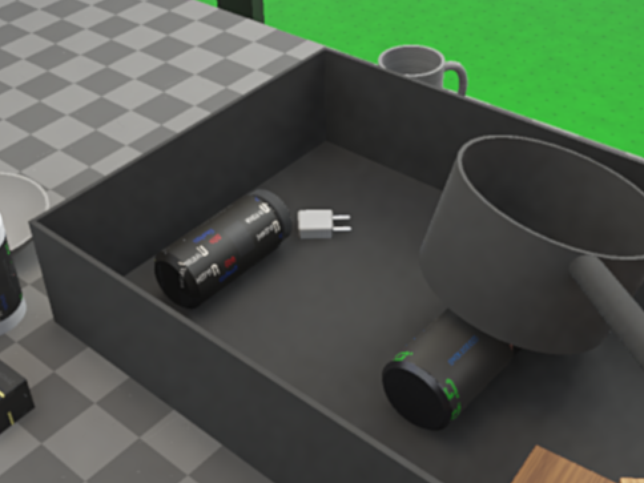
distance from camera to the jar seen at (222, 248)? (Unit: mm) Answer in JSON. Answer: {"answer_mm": 850}
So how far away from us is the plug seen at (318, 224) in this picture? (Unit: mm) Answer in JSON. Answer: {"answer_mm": 941}
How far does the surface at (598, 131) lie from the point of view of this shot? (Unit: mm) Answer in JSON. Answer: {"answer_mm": 2719}
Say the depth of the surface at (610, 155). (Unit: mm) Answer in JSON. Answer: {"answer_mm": 853}
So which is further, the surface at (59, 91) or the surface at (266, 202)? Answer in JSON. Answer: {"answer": "surface at (59, 91)"}
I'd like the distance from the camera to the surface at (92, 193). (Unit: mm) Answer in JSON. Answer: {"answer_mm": 823}
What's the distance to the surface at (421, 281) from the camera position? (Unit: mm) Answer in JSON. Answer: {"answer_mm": 894}
